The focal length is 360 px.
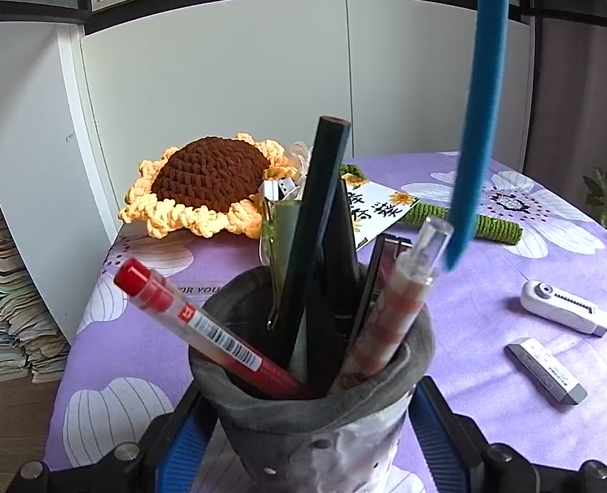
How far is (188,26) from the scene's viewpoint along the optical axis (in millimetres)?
544

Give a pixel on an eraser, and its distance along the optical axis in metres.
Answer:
(547, 365), 0.170 metres

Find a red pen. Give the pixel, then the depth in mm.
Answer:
(201, 325), 83 mm

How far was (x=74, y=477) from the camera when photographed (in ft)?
0.195

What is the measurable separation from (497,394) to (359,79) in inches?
26.24

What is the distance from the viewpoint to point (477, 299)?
244 mm

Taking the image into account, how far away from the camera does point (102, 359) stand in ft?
0.710

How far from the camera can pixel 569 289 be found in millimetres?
242

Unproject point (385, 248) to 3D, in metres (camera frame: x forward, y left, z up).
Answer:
(0.098, -0.023, 0.000)

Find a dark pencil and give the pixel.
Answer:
(316, 221)

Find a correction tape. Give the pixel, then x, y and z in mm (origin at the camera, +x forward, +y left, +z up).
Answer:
[564,307], at (203, -189, -38)

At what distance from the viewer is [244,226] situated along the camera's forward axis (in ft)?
1.062

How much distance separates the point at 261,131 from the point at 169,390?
0.589m

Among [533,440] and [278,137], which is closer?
[533,440]

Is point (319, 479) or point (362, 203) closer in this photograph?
point (319, 479)

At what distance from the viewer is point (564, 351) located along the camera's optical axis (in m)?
0.188

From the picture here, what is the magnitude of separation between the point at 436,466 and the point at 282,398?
2.02 inches

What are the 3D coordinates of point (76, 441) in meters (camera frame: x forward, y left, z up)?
(0.157, 0.140, -0.112)

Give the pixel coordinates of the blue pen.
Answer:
(481, 106)

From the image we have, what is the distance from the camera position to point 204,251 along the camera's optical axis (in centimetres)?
33.3

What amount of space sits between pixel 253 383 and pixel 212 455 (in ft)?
0.308

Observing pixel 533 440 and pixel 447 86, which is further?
pixel 447 86

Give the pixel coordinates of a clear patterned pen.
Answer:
(397, 307)
